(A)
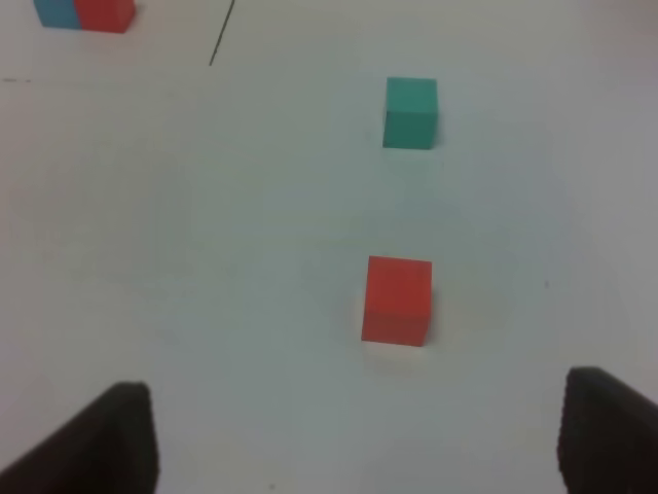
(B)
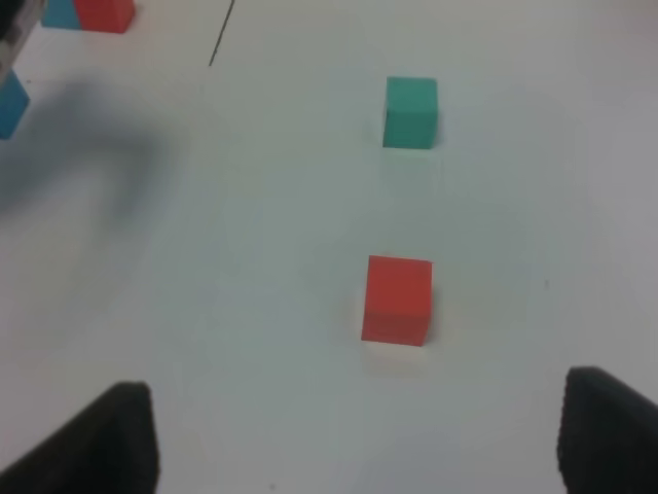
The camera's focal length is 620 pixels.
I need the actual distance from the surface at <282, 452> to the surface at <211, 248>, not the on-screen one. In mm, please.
159 mm
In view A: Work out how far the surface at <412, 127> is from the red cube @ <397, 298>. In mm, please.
182 mm
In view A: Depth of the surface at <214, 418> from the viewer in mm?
372 mm
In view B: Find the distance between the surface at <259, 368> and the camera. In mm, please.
392 mm
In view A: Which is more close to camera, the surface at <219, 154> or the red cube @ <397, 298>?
the red cube @ <397, 298>
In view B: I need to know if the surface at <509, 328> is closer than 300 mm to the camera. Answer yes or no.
no
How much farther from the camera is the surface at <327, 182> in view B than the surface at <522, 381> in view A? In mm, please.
103 mm
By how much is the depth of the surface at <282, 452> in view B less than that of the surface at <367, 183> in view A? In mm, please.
137 mm
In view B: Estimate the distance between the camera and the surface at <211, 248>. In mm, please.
451 mm
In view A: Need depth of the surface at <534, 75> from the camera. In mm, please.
592 mm
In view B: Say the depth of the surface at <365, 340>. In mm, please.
406 mm
